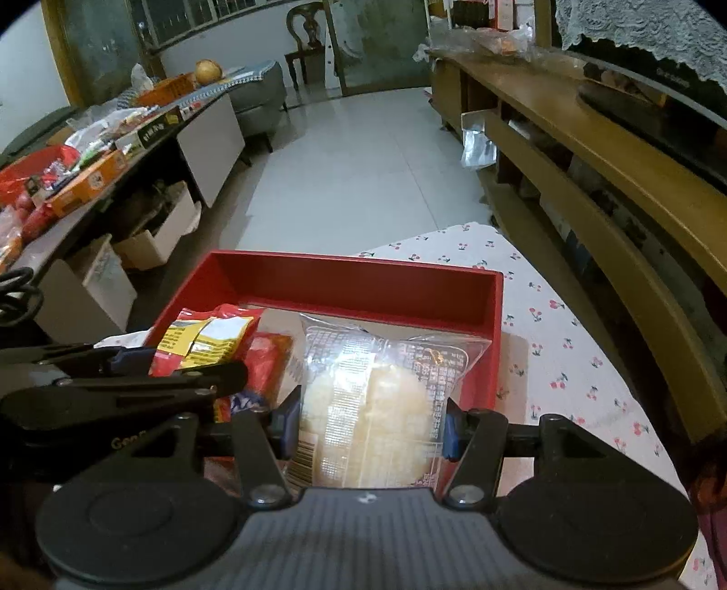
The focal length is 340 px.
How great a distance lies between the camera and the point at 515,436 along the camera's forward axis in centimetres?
8.4

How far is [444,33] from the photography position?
888 mm

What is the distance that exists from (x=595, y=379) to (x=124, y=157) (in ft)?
2.86

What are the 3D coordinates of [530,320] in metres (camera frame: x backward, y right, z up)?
(-0.299, 0.156, -0.005)

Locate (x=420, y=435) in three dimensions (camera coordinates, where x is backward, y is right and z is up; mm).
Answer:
(-115, 19, -43)

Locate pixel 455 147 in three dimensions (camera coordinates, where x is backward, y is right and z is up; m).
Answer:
(-1.211, 0.356, 0.674)

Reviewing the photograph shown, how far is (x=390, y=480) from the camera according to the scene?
109 millimetres

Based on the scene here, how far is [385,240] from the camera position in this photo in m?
0.87

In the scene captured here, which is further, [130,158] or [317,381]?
[130,158]

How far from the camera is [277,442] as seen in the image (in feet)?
0.30

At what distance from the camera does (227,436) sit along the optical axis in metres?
0.08

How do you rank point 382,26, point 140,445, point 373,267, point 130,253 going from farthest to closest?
point 382,26, point 130,253, point 373,267, point 140,445

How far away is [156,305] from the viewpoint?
649mm

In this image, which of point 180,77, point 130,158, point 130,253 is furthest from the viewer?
point 180,77

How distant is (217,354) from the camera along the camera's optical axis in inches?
6.92

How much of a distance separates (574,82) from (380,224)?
668 millimetres

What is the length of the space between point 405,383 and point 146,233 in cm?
77.5

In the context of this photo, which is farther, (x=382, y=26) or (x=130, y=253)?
(x=382, y=26)

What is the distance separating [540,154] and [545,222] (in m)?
0.21

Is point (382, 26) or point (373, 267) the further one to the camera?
point (382, 26)

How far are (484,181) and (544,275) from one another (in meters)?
0.35

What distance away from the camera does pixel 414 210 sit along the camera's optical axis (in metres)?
0.94

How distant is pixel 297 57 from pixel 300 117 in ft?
4.77
